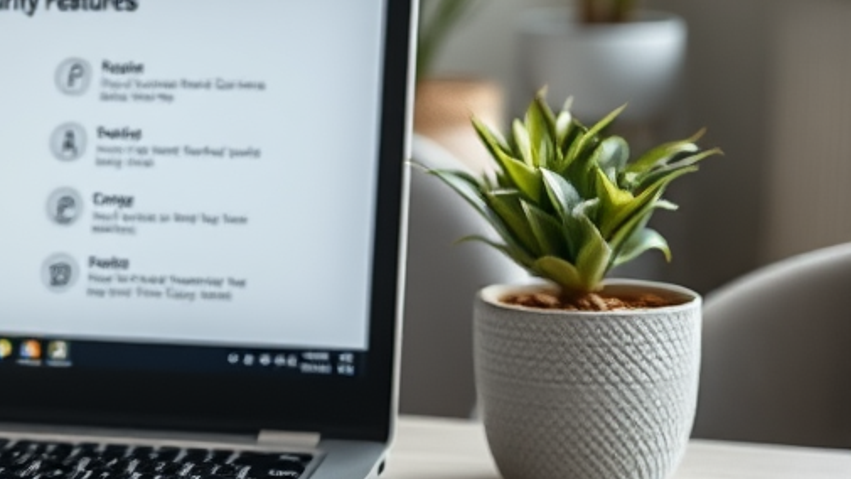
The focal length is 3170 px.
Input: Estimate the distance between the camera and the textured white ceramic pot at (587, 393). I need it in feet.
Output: 3.9 feet
